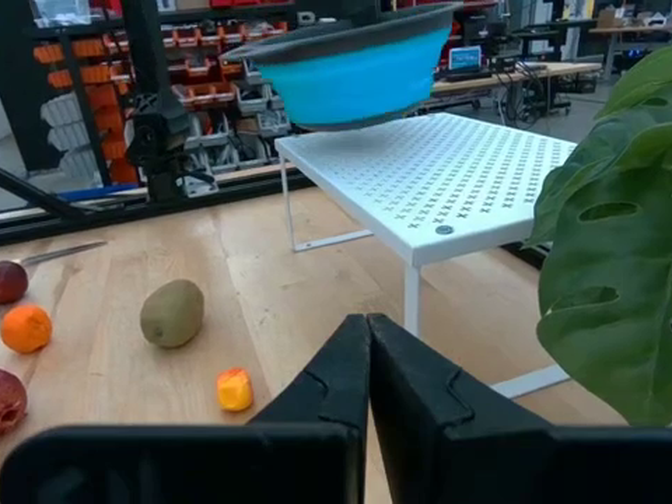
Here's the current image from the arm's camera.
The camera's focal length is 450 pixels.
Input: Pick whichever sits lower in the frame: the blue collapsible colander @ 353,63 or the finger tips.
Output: the finger tips
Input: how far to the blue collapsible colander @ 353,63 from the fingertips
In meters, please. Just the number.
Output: 0.271
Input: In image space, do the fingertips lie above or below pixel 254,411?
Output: above
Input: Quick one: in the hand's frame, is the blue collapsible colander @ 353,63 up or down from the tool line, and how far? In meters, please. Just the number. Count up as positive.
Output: 0.070
